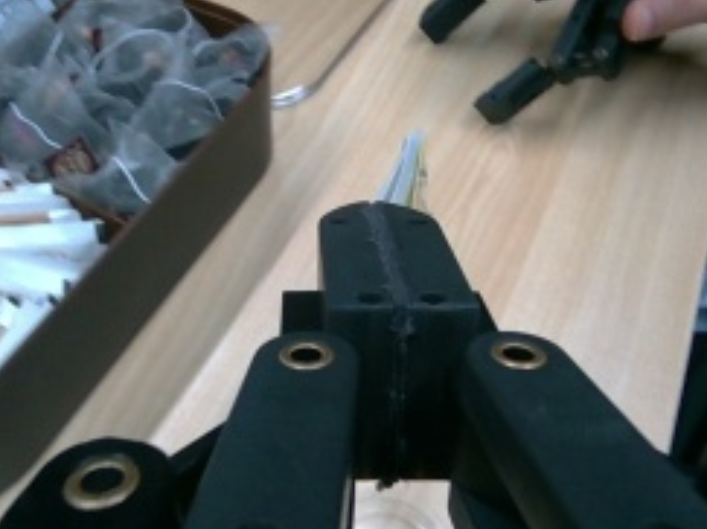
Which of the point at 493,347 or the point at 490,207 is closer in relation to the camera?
the point at 493,347

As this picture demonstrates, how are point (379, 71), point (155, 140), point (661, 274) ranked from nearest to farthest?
1. point (155, 140)
2. point (661, 274)
3. point (379, 71)

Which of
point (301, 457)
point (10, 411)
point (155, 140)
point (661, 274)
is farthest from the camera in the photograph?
point (661, 274)

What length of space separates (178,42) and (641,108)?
27.2 centimetres

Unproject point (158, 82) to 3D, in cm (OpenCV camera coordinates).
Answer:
(-8.5, -7.9, 27.2)

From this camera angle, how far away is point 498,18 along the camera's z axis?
1.413 ft

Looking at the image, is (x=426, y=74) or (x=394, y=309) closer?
(x=394, y=309)

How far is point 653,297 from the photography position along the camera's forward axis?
0.308 meters

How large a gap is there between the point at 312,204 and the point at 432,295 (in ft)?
0.779

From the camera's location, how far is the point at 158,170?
9.94 inches

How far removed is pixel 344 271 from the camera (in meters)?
0.100

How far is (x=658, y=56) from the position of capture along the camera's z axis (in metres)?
0.418

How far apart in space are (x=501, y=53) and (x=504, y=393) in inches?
14.82

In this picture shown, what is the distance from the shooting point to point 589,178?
35.1 cm

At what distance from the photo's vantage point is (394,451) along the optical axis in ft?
0.302

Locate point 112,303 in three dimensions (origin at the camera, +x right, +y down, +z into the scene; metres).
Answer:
(-0.094, 0.015, 0.242)

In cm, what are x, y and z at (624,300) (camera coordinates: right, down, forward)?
(12.9, 1.8, 30.6)

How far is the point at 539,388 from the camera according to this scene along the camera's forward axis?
0.241 feet

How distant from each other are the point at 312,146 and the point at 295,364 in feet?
0.925

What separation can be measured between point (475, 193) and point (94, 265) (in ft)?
0.656

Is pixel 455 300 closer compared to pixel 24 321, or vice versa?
pixel 455 300

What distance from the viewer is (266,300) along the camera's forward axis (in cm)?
29.0
